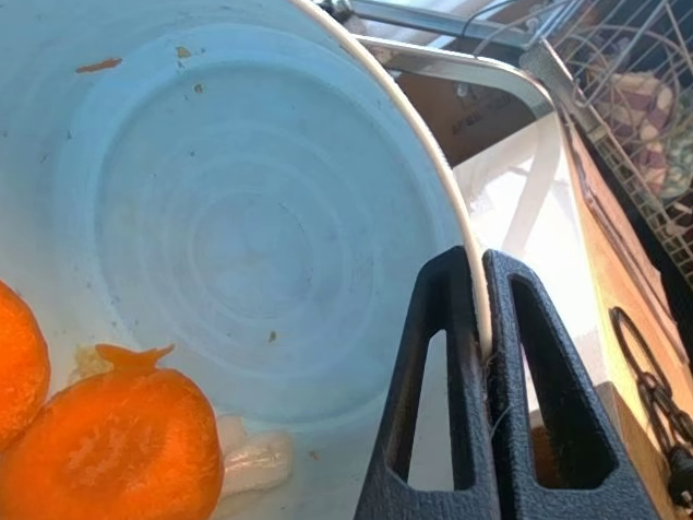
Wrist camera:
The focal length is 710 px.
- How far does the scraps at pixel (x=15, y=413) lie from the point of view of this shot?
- I'd say 15.0 centimeters.
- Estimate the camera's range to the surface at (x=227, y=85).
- The camera is 15.3 centimeters from the surface at (x=227, y=85).
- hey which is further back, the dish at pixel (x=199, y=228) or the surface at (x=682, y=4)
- The surface at (x=682, y=4), it's more distant.
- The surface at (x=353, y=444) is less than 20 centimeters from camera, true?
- yes
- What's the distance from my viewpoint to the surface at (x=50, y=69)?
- Looks like 14.7 centimeters.
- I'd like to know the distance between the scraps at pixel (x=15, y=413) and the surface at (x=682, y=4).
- Looks like 95.5 centimeters.
